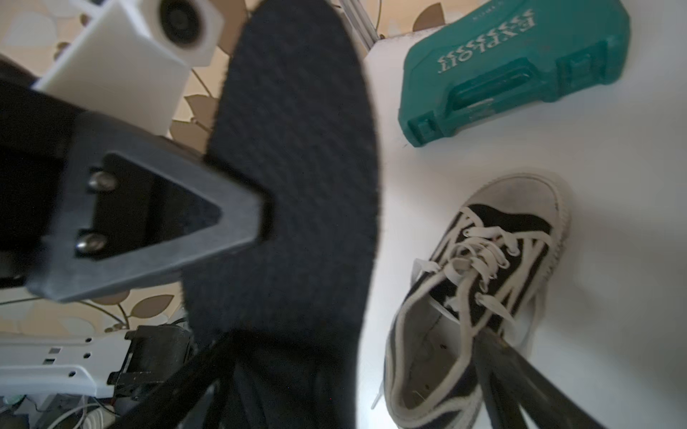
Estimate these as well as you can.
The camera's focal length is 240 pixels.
Query: From where this photo was taken, how far away is the spot at pixel (345, 34), in mm? Use a full sentence.
Result: The depth of the spot at pixel (345, 34) is 64 millimeters.
Query: From where this photo was taken, how far away is the spot at pixel (447, 286), in mm? Use a full sentence.
Result: The depth of the spot at pixel (447, 286) is 201 millimeters.
Query: From where this photo was taken, how far away is the spot at pixel (472, 179), in mm? Use a full sentence.
Result: The depth of the spot at pixel (472, 179) is 298 millimeters.
Query: From where this photo was taken, how far away is the spot at pixel (512, 324), in mm? Use a full sentence.
Result: The depth of the spot at pixel (512, 324) is 179 millimeters.
